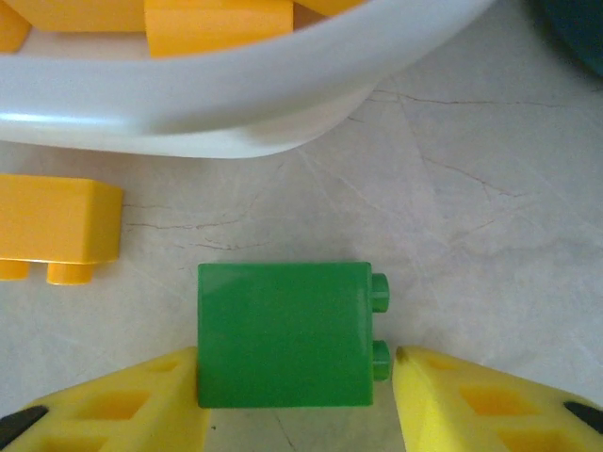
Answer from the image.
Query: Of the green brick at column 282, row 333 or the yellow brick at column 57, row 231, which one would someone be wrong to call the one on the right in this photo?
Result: The yellow brick.
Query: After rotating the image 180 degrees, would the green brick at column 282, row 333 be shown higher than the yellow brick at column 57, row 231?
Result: Yes.
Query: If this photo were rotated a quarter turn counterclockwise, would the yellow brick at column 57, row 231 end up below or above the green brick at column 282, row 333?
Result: Below.
